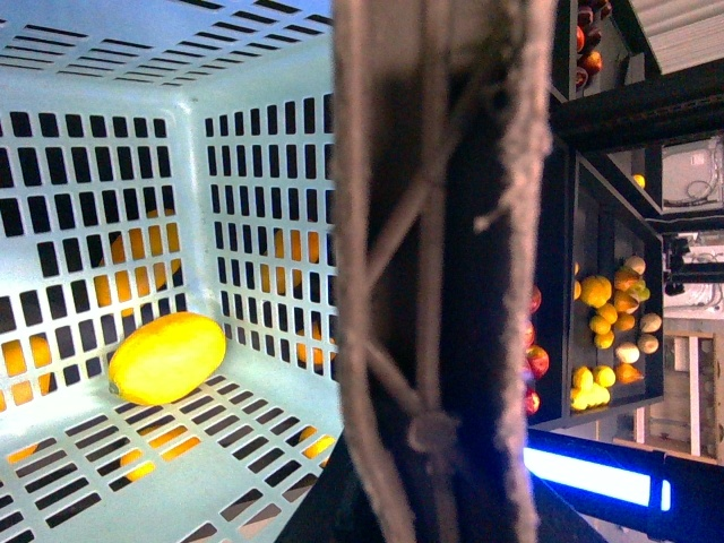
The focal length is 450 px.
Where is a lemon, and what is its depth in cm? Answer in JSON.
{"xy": [167, 356], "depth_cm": 30.4}
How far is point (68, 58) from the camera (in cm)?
22.2
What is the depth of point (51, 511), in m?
0.217
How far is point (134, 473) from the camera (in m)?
0.247
